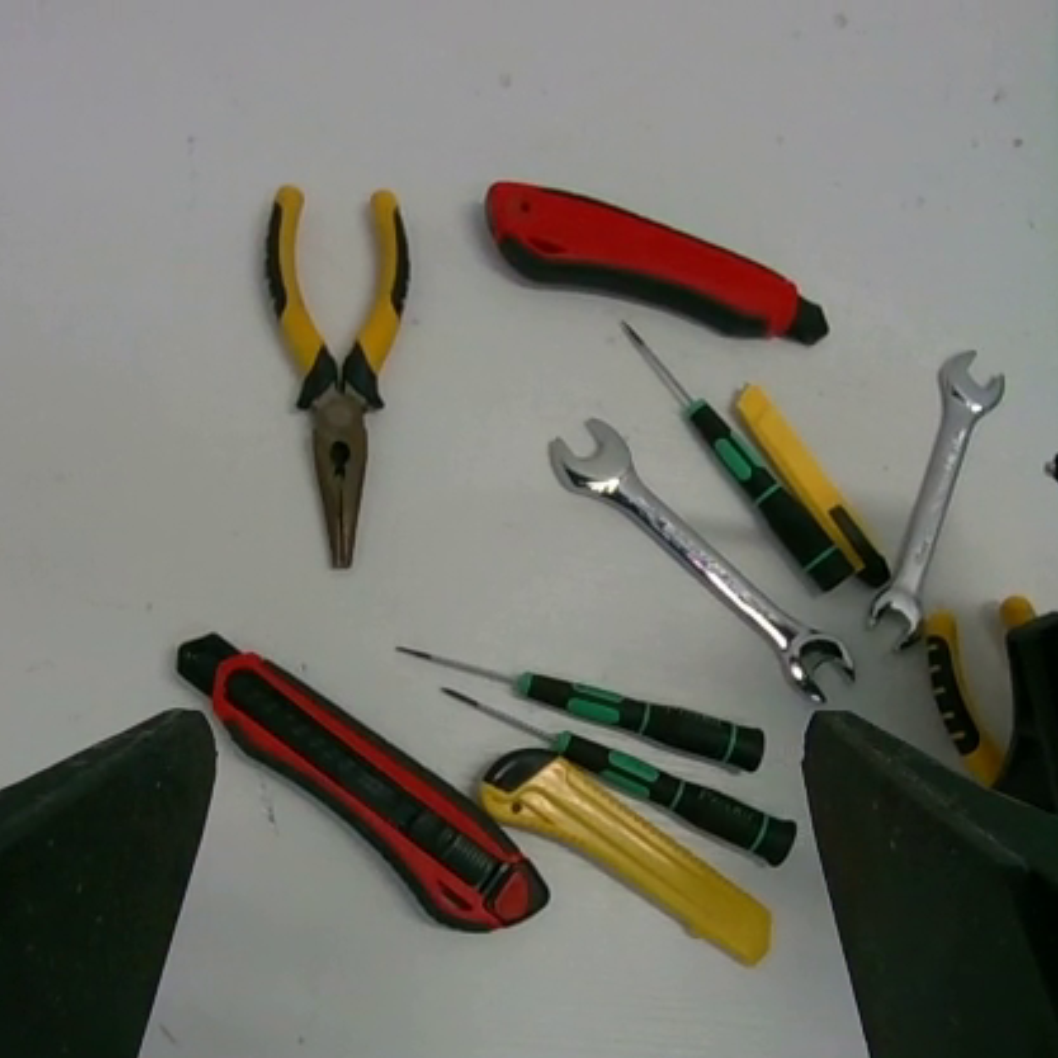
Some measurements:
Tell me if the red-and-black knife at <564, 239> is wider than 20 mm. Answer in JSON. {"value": true}
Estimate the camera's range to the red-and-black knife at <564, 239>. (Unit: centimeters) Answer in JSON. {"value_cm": 40.9}
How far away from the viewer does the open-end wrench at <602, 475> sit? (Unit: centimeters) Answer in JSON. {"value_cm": 40.7}
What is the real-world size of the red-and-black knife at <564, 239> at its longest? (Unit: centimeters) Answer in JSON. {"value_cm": 15.0}
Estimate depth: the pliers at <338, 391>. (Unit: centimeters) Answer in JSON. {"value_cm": 39.2}
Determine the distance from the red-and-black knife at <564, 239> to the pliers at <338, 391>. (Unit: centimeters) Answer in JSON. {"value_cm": 11.3}
